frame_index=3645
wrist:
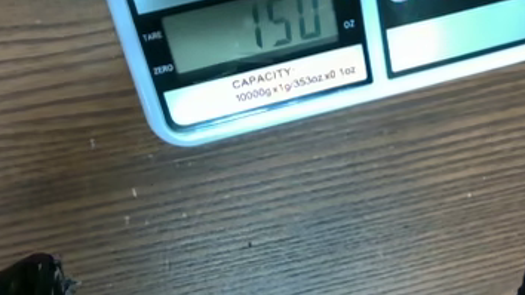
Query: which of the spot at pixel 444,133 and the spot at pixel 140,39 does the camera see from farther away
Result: The spot at pixel 444,133.
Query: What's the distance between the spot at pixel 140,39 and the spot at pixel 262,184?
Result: Looks like 6.9 centimetres.
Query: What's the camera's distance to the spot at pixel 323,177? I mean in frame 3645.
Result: 18.3 centimetres or so.
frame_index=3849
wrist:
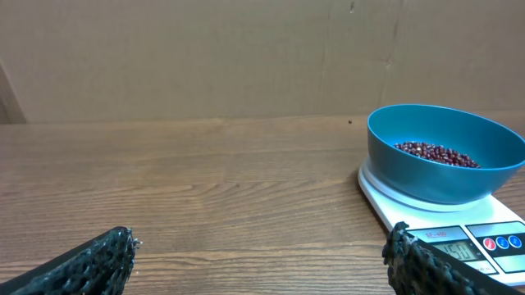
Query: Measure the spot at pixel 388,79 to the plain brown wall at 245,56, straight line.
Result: Around 32.6 centimetres, point to point.
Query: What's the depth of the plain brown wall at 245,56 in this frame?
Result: The camera is 56.0 centimetres from the plain brown wall at 245,56.
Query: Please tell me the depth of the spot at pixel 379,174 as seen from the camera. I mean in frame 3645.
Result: Roughly 18.4 centimetres from the viewpoint.
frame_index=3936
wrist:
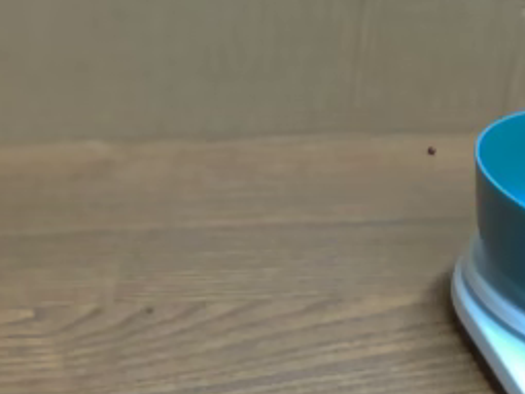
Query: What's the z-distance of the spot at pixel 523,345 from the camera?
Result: Around 34.1 centimetres.
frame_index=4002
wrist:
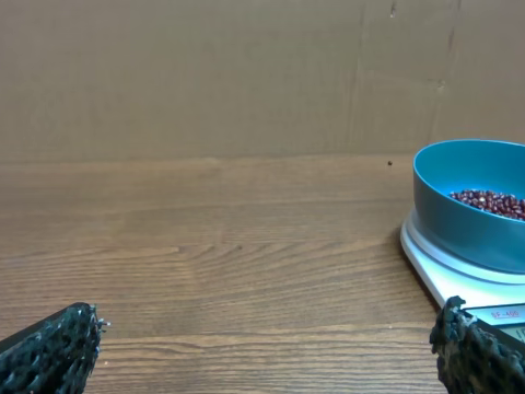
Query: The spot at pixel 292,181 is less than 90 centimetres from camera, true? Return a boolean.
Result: True
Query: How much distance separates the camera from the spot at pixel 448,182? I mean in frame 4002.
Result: Depth: 39.7 centimetres.
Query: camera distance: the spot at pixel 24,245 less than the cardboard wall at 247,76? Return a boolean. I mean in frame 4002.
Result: True
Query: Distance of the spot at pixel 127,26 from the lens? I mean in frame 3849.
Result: The depth is 52.0 centimetres.
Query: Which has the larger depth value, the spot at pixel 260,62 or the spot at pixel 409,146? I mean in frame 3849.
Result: The spot at pixel 260,62 is further.
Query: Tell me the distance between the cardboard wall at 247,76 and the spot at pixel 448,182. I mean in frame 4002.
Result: Around 33.6 centimetres, point to point.
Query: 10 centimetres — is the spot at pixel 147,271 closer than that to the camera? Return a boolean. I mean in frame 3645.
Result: False
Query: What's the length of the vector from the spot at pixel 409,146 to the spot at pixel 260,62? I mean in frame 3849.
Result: 33.5 centimetres or so.
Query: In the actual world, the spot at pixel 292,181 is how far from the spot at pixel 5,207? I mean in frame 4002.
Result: ~40.4 centimetres
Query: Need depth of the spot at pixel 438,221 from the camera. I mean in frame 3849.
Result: The spot at pixel 438,221 sits about 30.2 centimetres away.
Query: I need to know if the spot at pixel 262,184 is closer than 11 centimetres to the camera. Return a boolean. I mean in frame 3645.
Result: False
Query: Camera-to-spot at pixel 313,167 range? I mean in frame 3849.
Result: It's 43.9 centimetres away.
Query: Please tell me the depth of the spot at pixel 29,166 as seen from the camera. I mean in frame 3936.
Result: 56.3 centimetres from the camera.
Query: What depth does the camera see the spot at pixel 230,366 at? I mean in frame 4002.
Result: Looks like 27.4 centimetres.
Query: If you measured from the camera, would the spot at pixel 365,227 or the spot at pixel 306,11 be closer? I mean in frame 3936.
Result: That would be the spot at pixel 365,227.
